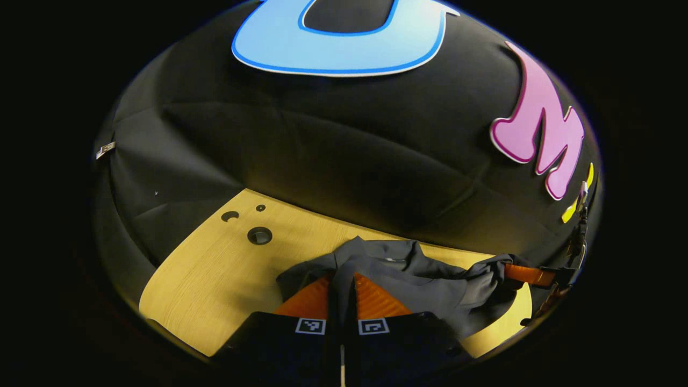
Q: Which sits further from the lens, the spot at pixel (458, 160) or the spot at pixel (467, 238)?
[A] the spot at pixel (467, 238)
[B] the spot at pixel (458, 160)
A: A
Q: is the wooden table seen at (215, 269) behind the spot at pixel (355, 210) depth-wise
[A] No
[B] Yes
A: A
Q: Give the 3D distance separating the wooden table seen at (215, 269) and the spot at pixel (481, 218).
[A] 53.2 centimetres
[B] 27.2 centimetres
A: A
